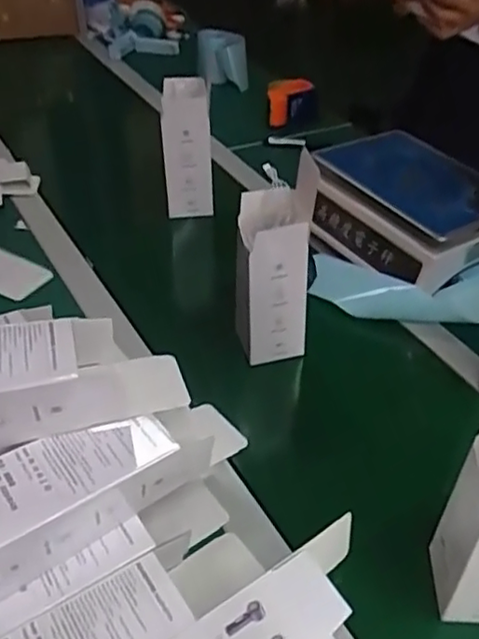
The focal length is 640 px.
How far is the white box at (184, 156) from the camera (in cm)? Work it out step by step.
Opposite edges: (183, 76), (191, 217)
Actual span ≈ 21.5 cm
Span in pixels = sqrt((191 - 183)^2 + (217 - 76)^2) = 141 px
Distance = focal length * actual span / span in pixels = 640 * 21.5 / 141 = 97.6 cm
